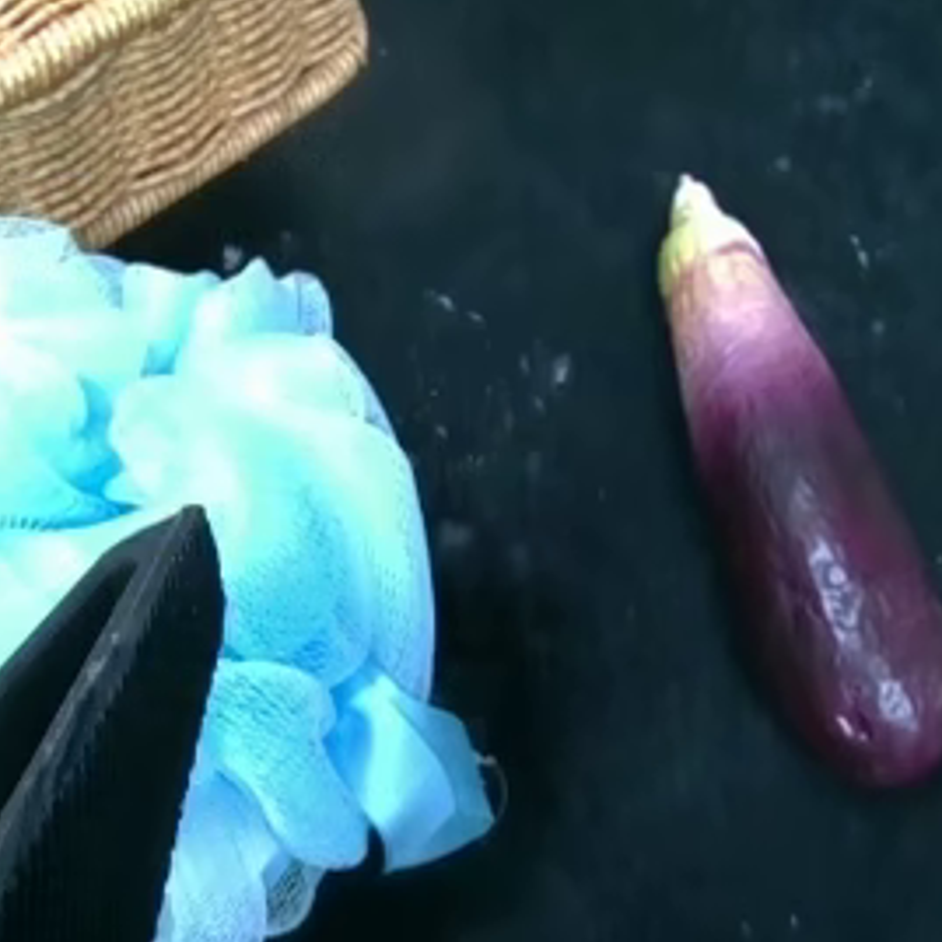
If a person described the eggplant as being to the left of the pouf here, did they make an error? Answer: yes
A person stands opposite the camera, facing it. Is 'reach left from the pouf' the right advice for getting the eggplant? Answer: yes
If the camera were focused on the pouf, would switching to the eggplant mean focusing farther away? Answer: yes
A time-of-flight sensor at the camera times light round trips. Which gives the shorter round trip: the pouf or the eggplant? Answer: the pouf
